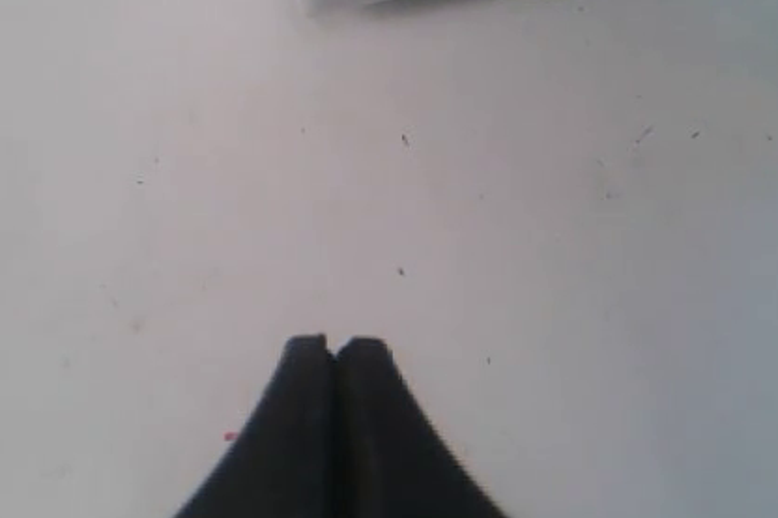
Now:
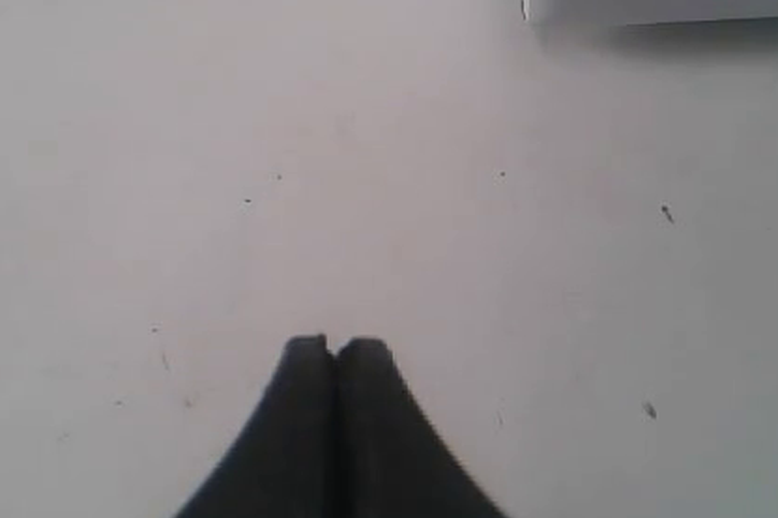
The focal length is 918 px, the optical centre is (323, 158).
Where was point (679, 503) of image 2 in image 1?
[414, 324]
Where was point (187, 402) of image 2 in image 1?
[135, 328]
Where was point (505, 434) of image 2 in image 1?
[320, 306]
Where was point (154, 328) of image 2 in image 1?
[101, 285]
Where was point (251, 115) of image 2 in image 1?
[124, 113]
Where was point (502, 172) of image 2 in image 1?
[300, 130]
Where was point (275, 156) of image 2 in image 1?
[149, 144]
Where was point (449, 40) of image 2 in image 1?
[252, 24]
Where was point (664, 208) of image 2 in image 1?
[403, 136]
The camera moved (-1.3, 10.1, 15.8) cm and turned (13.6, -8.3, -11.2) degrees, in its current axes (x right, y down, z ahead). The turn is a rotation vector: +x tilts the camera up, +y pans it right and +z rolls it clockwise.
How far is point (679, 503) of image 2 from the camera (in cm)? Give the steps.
Match in image 1: (414, 324)
Lens distortion: small
Without the rotation = (414, 324) rotated by (-13.6, 8.3, 11.2) degrees = (503, 600)
Disparity in x = 503 - 679 = -176 px
Pixels from centre = 503 - 323 = 180 px
Depth = (focal length * move right - pixels from centre * move ahead) / disparity = (918 * (-1.3) - 180 * 15.8) / (-176) = (-1193.4 - 2844) / (-176) = -4037.4 / (-176) = 22.9 cm
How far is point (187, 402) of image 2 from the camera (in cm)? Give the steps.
Match in image 1: (135, 328)
Lens distortion: small
Without the rotation = (135, 328) rotated by (-13.6, 8.3, 11.2) degrees = (209, 531)
Disparity in y = 531 - 402 = 129 px
Pixels from centre = 531 - 158 = 373 px
Depth = (focal length * move down - pixels from centre * move ahead) / disparity = (918 * 10.1 - 373 * 15.8) / 129 = (9271.8 - 5893.4) / 129 = 3378.4 / 129 = 26.2 cm
